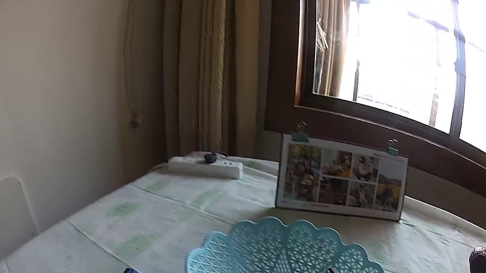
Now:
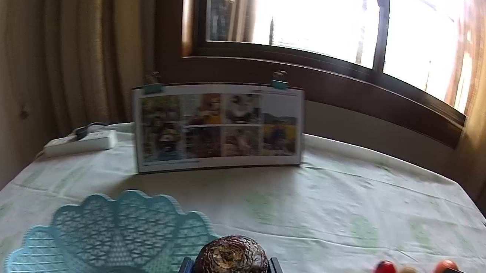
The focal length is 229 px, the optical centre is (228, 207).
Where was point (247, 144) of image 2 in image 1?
[365, 198]
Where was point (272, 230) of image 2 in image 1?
[387, 268]
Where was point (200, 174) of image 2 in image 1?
[328, 217]
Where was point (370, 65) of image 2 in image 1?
[446, 130]
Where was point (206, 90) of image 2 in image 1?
[341, 148]
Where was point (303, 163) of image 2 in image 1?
[401, 220]
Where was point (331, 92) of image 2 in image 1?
[417, 156]
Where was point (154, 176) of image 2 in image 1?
[290, 212]
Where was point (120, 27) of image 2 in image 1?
[240, 65]
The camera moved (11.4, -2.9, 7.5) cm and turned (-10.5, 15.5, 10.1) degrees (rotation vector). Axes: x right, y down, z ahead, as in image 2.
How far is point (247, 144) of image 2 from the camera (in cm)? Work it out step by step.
Same point in image 1: (365, 198)
Lens distortion: too large to triangulate
Depth by eye ≈ 37.3 cm
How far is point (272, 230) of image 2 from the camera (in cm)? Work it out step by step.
Same point in image 1: (387, 268)
Lens distortion: too large to triangulate
Depth by eye ≈ 27.3 cm
